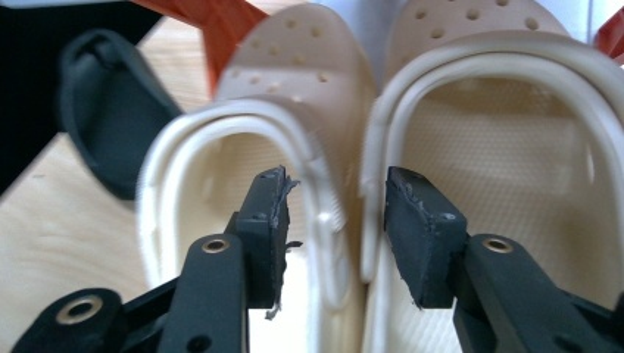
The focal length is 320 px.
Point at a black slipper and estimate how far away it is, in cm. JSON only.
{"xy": [118, 108], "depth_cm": 31.5}
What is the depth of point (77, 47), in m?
0.360
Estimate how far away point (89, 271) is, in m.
0.249
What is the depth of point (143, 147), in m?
0.270
